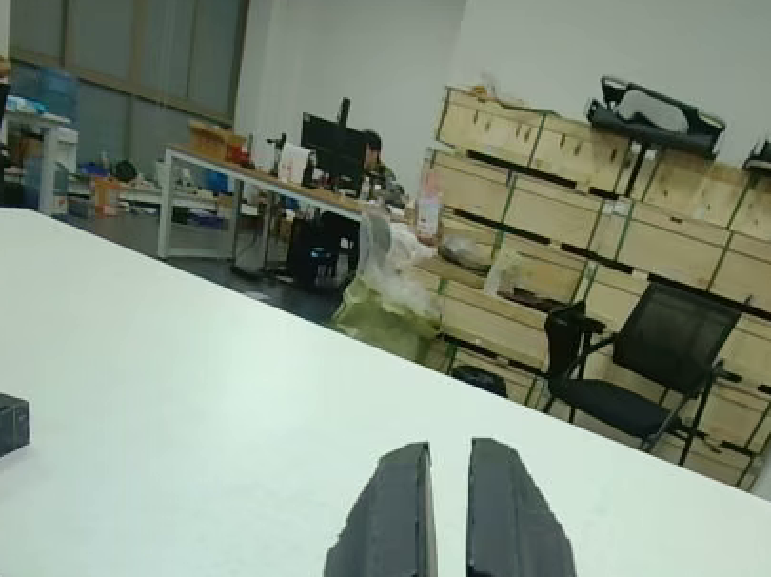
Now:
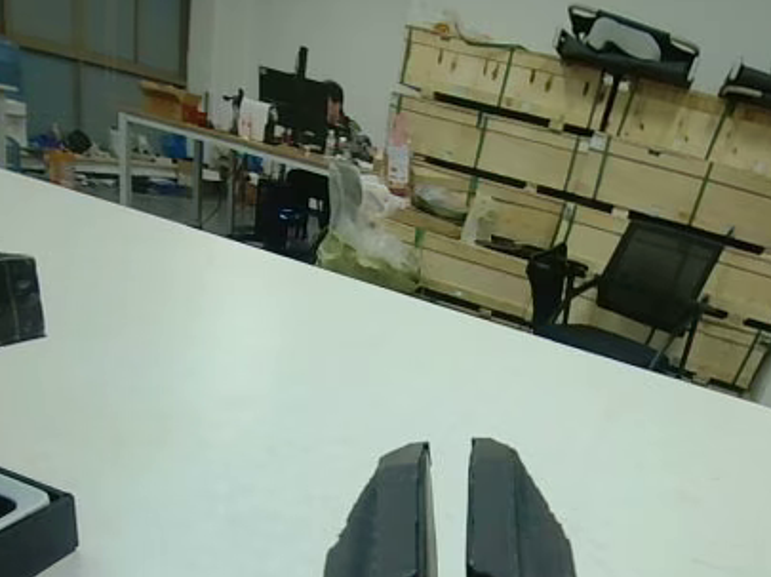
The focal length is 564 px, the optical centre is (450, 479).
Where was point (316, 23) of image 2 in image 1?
[360, 77]
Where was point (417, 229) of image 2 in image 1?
[442, 278]
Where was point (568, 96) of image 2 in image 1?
[595, 161]
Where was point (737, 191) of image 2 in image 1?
[756, 261]
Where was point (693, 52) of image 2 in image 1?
[720, 126]
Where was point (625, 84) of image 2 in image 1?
[652, 153]
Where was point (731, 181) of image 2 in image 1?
[751, 251]
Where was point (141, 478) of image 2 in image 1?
out of view
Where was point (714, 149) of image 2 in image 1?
[736, 219]
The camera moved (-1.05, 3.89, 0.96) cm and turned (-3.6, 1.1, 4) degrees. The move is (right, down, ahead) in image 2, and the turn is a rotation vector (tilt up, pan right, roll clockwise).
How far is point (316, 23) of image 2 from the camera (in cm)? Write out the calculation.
Same point in image 1: (360, 77)
Lens distortion: small
Corrected for the turn = (360, 77) rotated by (3.6, -1.1, -4) degrees = (314, 27)
Shift in y = 27 − 23 = 4 px, too small to triangulate
Estimated depth ≈ 377.5 cm
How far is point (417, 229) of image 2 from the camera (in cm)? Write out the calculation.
Same point in image 1: (442, 278)
Lens distortion: small
Corrected for the turn = (442, 278) rotated by (3.6, -1.1, -4) degrees = (415, 238)
Shift in y = 238 − 229 = 9 px, too small to triangulate
Estimated depth ≈ 274.1 cm
